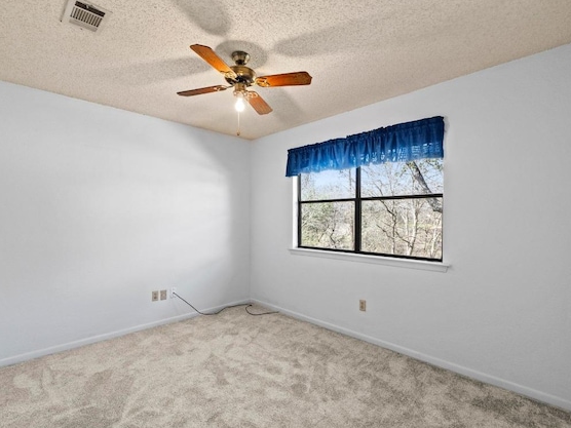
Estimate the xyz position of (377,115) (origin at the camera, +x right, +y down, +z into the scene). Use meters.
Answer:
(0.95, -1.02, 3.08)

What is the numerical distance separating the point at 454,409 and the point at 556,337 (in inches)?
33.7

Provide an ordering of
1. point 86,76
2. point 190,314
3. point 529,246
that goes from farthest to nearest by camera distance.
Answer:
1. point 190,314
2. point 86,76
3. point 529,246

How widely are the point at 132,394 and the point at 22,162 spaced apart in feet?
7.36

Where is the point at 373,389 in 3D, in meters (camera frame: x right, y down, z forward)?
(0.66, 1.31, 2.22)

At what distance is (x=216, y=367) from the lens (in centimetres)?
257

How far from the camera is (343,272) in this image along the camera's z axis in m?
3.33

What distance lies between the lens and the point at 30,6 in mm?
1727

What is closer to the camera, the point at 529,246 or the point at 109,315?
the point at 529,246

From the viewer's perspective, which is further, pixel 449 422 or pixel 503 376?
pixel 503 376

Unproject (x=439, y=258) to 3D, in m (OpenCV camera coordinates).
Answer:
(1.42, 0.41, 2.74)

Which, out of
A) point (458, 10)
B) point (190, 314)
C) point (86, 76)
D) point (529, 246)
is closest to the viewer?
point (458, 10)

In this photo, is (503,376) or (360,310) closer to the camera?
(503,376)

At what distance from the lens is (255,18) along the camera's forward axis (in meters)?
1.78

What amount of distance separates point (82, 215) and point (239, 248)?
6.51 feet

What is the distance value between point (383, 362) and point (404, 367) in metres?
0.17

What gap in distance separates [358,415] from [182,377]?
139cm

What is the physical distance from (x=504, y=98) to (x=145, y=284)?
3908mm

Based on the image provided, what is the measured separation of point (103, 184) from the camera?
3227 millimetres

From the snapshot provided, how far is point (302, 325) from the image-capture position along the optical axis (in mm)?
3534

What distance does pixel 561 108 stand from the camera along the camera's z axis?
200 centimetres

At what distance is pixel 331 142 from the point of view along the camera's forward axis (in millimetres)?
3450

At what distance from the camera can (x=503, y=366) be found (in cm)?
221
